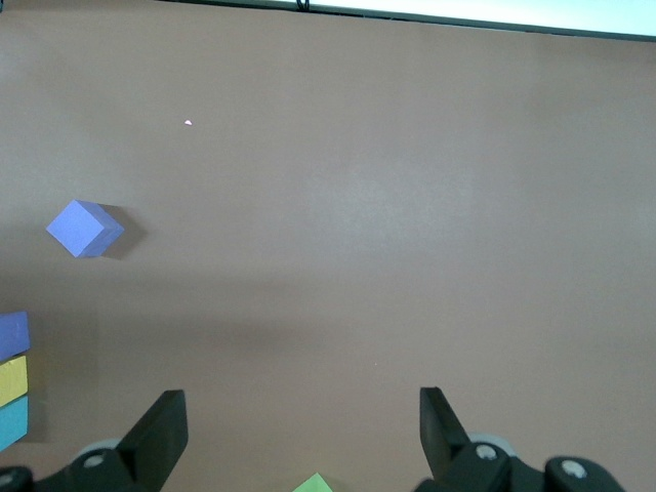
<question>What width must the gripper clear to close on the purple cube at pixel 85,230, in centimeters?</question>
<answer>Around 8.2 cm across.</answer>
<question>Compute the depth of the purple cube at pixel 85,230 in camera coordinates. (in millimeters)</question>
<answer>That's 556 mm.</answer>
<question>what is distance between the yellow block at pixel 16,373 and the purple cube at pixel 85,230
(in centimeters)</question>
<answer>Just about 25.8 cm.</answer>
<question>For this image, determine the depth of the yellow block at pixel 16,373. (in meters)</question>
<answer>Its depth is about 0.600 m.</answer>
